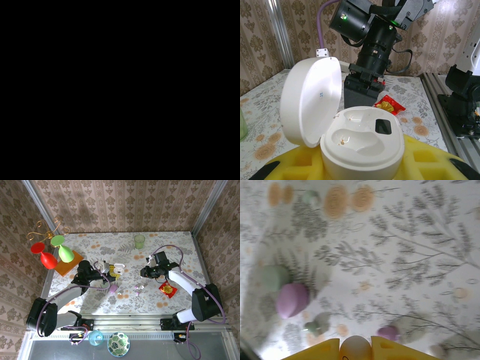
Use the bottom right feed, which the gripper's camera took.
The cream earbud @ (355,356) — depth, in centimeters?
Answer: about 8.0 cm
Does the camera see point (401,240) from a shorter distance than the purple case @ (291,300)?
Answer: yes
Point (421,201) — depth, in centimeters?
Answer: about 17.7 cm
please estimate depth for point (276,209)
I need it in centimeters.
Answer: about 31.7 cm
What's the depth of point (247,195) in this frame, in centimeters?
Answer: about 37.8 cm
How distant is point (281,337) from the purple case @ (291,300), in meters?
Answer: about 0.114 m
